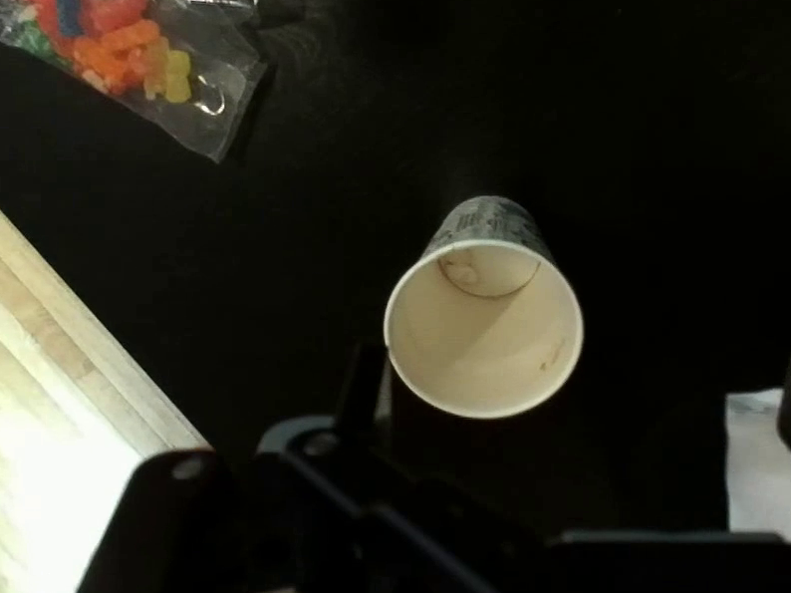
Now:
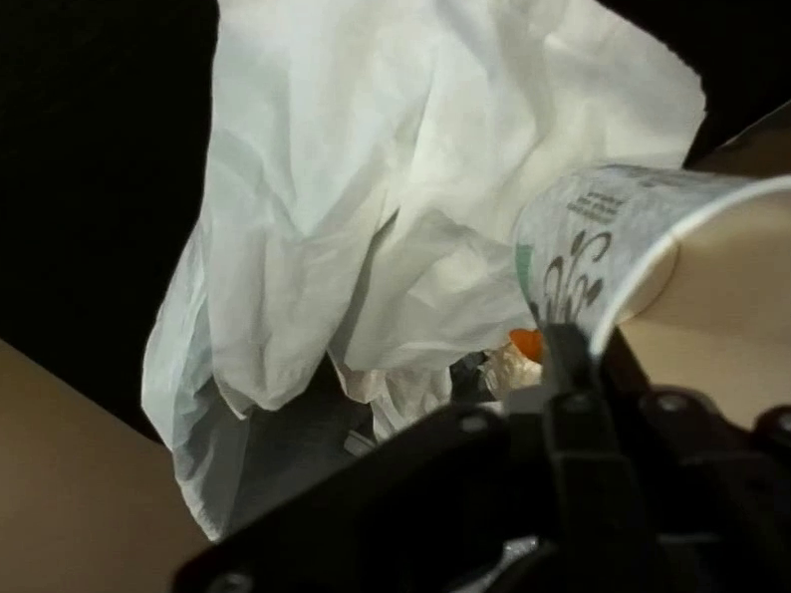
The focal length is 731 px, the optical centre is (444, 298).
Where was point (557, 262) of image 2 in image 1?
moved
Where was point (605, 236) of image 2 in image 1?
moved
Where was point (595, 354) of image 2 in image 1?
on the gripper
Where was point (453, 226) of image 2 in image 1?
out of view
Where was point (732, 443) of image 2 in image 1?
on the gripper
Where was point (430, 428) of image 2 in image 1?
on the gripper
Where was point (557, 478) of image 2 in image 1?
on the gripper
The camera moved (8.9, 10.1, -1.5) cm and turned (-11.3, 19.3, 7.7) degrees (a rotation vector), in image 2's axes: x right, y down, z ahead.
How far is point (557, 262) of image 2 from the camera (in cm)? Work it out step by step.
In image 1: it moved, so can't triangulate
Estimated depth ≈ 19.7 cm
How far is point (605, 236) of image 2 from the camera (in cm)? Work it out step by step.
In image 1: it moved, so can't triangulate
Estimated depth ≈ 17.4 cm
